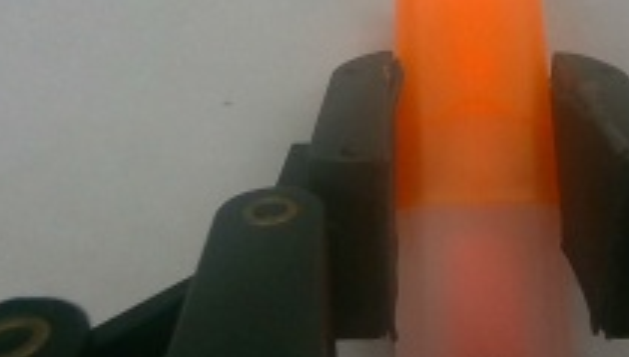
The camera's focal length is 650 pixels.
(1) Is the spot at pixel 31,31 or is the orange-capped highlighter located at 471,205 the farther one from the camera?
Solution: the spot at pixel 31,31
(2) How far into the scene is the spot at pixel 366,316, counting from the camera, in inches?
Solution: 3.1 in
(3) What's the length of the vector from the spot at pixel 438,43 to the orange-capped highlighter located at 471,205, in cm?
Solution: 2.3 cm
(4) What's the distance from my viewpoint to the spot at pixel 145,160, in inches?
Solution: 4.5 in
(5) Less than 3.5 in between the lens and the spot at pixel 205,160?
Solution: no
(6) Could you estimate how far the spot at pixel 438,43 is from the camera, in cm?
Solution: 8.9 cm
